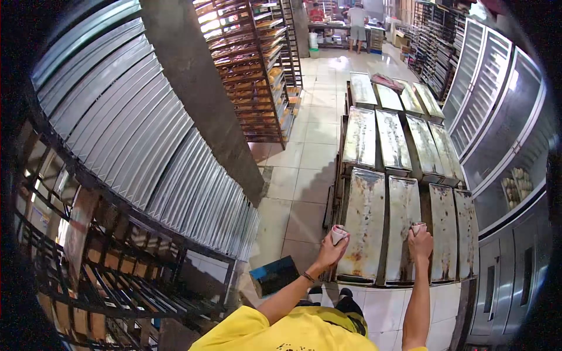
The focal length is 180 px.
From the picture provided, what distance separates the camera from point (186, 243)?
1623 millimetres

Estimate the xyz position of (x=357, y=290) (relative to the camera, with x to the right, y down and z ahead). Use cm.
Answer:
(60.2, 92.9, 121.5)

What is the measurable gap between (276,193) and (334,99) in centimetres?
175.7

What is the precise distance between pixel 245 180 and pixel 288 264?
79.8 cm

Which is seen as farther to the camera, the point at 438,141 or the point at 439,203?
the point at 438,141

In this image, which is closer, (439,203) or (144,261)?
(439,203)

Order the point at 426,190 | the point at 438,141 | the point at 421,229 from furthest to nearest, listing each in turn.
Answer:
the point at 438,141
the point at 426,190
the point at 421,229

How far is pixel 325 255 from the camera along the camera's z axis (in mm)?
512

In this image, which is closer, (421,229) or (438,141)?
(421,229)

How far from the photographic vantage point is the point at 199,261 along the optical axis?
154.8 centimetres

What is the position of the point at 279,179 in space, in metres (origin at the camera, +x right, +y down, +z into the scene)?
(-0.064, 0.002, 1.968)

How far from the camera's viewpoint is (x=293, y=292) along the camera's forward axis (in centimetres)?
43.8

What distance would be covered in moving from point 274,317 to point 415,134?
102.3 centimetres

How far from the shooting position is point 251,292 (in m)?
1.353

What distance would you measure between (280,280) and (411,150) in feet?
4.724

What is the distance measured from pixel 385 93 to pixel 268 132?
4.811 feet

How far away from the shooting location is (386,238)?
0.527 m

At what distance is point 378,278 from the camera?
50.2 cm

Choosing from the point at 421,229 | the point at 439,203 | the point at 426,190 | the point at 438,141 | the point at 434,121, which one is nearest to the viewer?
the point at 421,229

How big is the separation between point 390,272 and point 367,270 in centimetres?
8.5

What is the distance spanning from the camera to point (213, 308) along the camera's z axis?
1.142 m

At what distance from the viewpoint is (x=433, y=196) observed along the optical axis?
554 millimetres

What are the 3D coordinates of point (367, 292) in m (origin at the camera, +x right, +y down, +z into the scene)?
(0.692, 0.949, 1.185)
